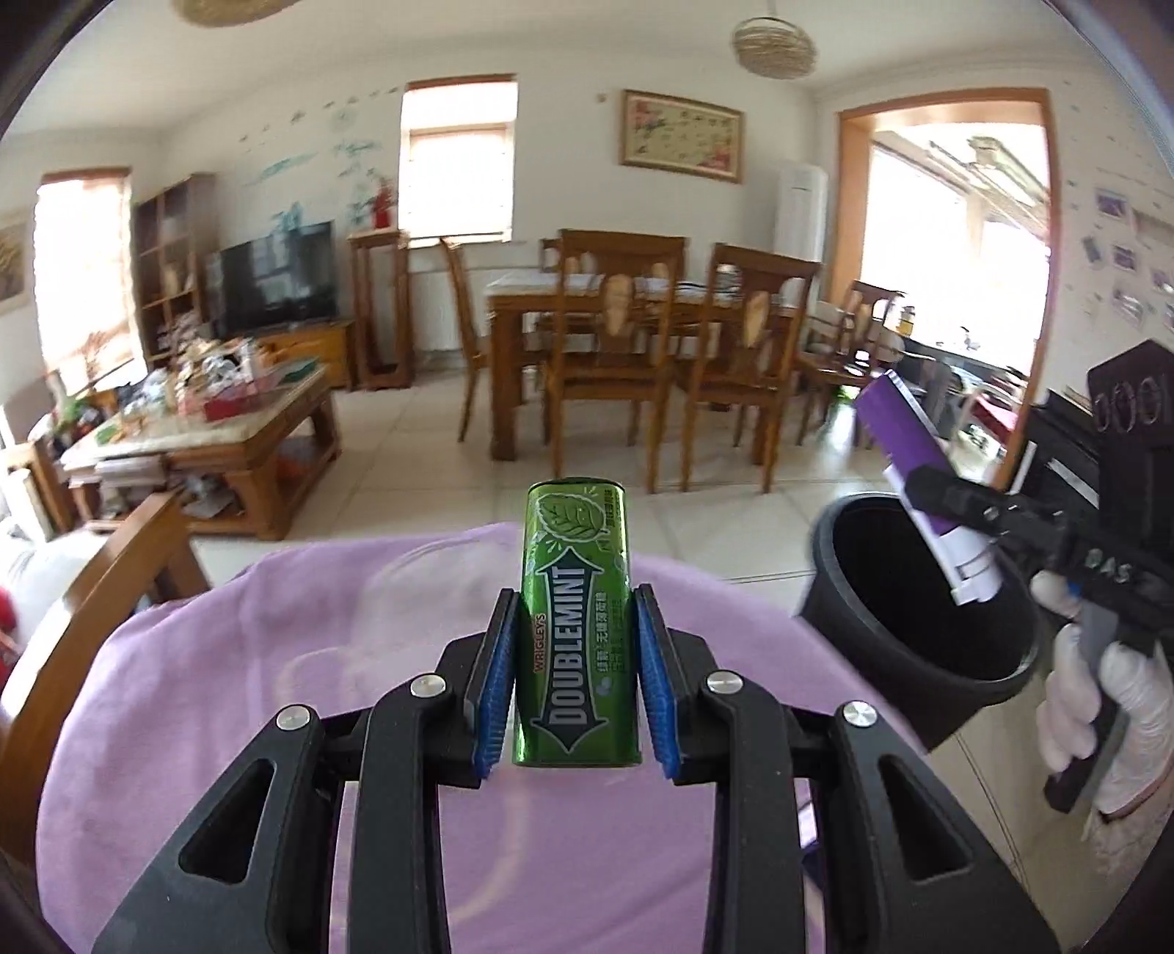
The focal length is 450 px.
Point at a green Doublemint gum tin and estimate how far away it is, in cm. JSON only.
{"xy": [574, 624], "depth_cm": 10.9}
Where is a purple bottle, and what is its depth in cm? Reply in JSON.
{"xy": [906, 439], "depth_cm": 15.4}
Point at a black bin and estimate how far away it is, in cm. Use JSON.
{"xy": [924, 624], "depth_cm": 44.0}
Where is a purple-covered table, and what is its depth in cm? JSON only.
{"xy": [257, 696], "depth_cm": 21.8}
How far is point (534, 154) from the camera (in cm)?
276.4
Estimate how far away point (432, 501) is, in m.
1.81
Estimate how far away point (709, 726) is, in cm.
7.0
